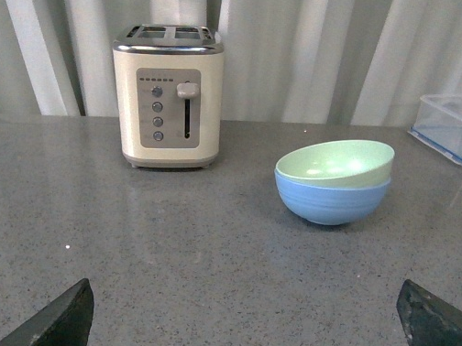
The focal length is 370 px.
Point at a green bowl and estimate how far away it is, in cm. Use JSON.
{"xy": [339, 164], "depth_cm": 49.4}
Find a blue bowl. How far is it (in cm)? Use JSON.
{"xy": [329, 206], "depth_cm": 39.9}
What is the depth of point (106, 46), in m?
0.699
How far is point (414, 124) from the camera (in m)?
0.758
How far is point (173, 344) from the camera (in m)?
0.299
